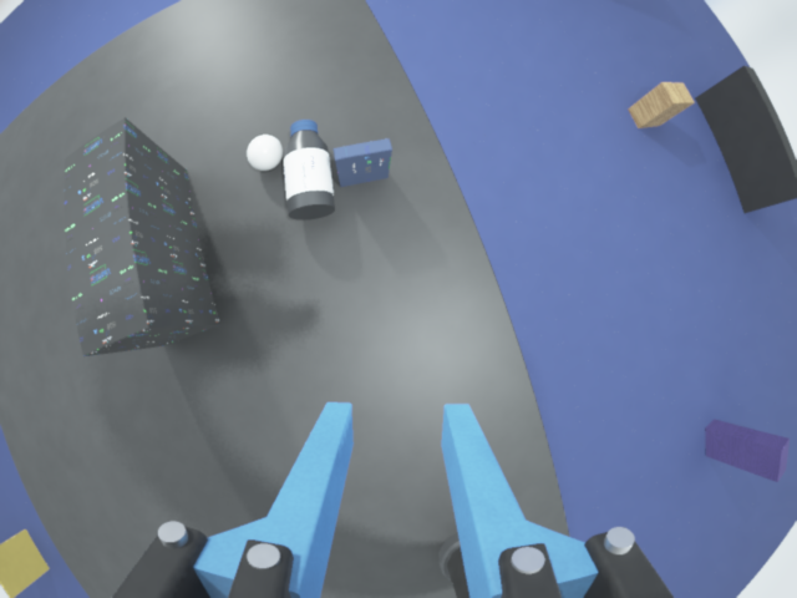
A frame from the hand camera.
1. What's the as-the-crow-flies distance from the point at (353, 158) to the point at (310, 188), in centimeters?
5.0cm.
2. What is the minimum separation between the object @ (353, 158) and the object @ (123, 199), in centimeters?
17.3cm.
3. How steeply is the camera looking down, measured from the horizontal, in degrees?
84°.
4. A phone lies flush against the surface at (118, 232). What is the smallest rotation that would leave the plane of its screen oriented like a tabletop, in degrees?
0°.
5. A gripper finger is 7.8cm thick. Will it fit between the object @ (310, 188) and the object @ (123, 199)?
Yes.
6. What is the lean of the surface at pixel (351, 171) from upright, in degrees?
0°.
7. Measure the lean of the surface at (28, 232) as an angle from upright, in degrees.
90°.
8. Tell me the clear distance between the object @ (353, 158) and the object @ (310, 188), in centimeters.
0.7cm.
